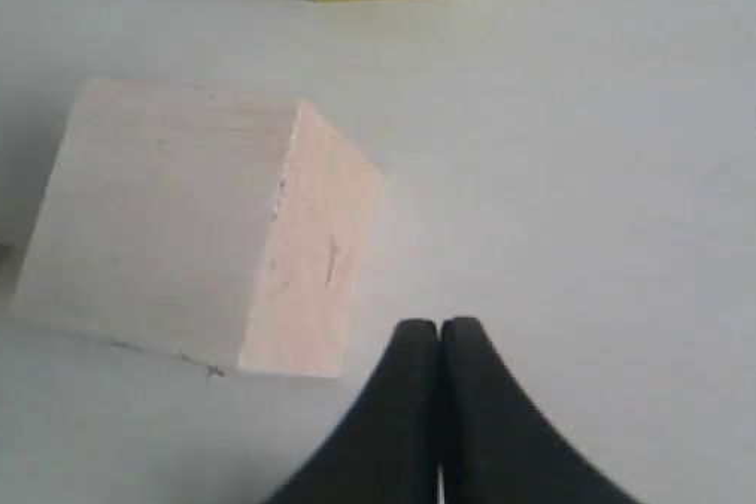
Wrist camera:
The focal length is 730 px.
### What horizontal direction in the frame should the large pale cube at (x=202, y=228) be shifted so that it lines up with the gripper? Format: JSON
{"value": "right"}

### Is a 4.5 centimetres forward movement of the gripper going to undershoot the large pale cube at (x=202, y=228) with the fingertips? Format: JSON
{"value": true}

